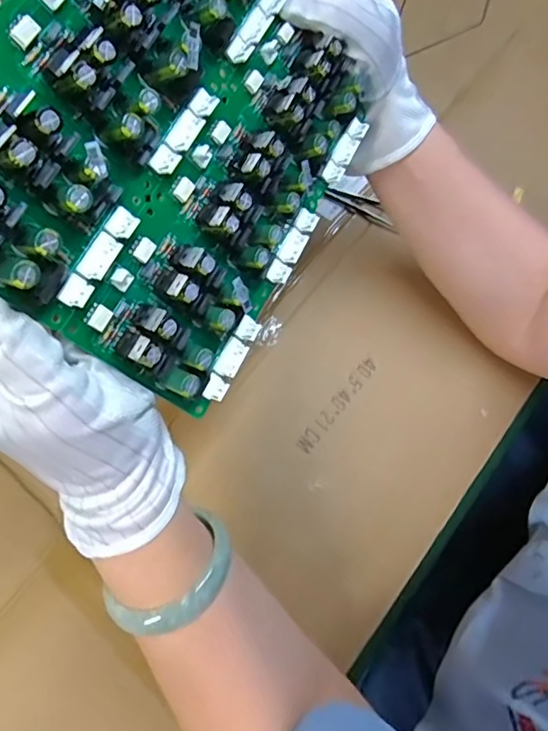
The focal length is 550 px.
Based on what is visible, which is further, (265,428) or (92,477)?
(265,428)

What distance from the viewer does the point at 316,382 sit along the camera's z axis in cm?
44.3

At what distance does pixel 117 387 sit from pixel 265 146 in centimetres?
13.1

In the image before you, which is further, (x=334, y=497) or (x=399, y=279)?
(x=399, y=279)

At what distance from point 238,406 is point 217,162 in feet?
0.710

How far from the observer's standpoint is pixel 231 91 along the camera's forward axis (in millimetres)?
254

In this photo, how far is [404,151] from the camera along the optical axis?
33.8 centimetres

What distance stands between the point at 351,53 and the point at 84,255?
0.599 feet

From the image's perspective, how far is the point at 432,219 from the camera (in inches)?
14.80

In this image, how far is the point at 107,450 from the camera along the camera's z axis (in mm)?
242

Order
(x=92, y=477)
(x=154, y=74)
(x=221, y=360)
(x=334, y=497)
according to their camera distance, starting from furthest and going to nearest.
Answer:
(x=334, y=497)
(x=221, y=360)
(x=92, y=477)
(x=154, y=74)

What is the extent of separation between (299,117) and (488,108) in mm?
352

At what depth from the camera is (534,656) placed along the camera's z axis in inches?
11.48

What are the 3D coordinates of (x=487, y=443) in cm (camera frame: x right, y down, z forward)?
(16.1, 5.5, 43.4)

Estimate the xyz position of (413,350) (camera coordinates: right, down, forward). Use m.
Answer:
(0.113, -0.015, 0.455)

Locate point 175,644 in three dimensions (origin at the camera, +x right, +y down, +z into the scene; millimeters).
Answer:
(-50, 138, 303)

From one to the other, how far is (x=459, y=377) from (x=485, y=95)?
28.9cm

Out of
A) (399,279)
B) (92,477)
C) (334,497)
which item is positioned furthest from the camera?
(399,279)

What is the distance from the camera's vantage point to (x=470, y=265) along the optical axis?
0.391m

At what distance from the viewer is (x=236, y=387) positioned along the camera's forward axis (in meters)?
0.435

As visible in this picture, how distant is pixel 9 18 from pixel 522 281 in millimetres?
347

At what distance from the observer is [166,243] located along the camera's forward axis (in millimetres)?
247

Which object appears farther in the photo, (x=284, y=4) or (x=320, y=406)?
(x=320, y=406)
